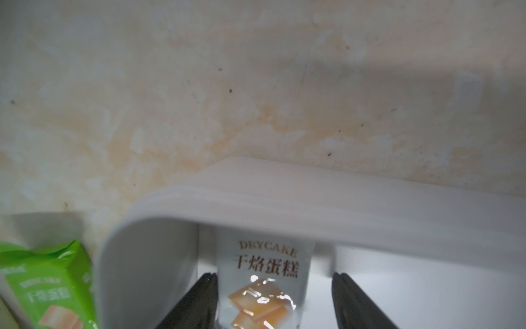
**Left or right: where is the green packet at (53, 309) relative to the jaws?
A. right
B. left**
B.

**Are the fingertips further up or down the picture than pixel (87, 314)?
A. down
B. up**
B.

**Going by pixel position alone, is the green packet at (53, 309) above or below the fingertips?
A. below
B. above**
A.

